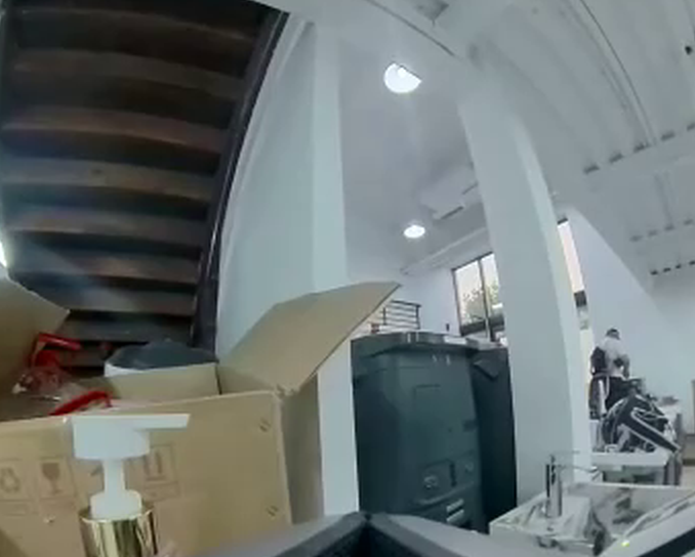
Question: I'd like the distance from the camera to the spot at (80, 254). Report lengths in m. Number only.
Answer: 1.58

Question: How far away does the spot at (226, 273) sit from the point where this was shot in m? Number only.
Answer: 2.04

Question: For the log: distance between the spot at (536, 326) and the spot at (554, 140) in m? Number only.
Answer: 1.73

Question: How far from the camera would you say the spot at (154, 408) is in m? Number only.
Answer: 0.29

Question: What's the camera's distance to the spot at (536, 326) in m? Number only.
Answer: 1.05

Question: I want to know how far the spot at (554, 140) is from the camera. Report lengths in m. Number only.
Answer: 2.02

Question: Can you see whether the spot at (126, 199) or the spot at (435, 316) is farther from the camera?
Answer: spot at (435, 316)

Question: What is the Euclidean distance between the spot at (126, 199) and the spot at (80, 254) in m? Number only.
Answer: 0.47

